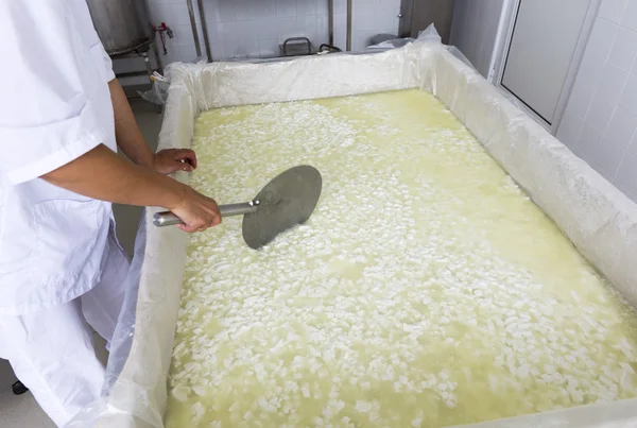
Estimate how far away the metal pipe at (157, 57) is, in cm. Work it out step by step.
Edge pixels: (155, 37), (162, 73)
Real size ~ 30.8 cm
Size in the image = sqrt((162 - 155)**2 + (73 - 37)**2) = 37 px
Focal length ~ 420 px
Distance = focal length * real size / size in the image = 420 * 30.8 / 37 = 349.6 cm
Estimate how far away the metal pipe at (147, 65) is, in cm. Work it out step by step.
Edge pixels: (142, 51), (148, 77)
Real size ~ 19.8 cm
Size in the image = sqrt((148 - 142)**2 + (77 - 51)**2) = 27 px
Distance = focal length * real size / size in the image = 420 * 19.8 / 27 = 308.0 cm
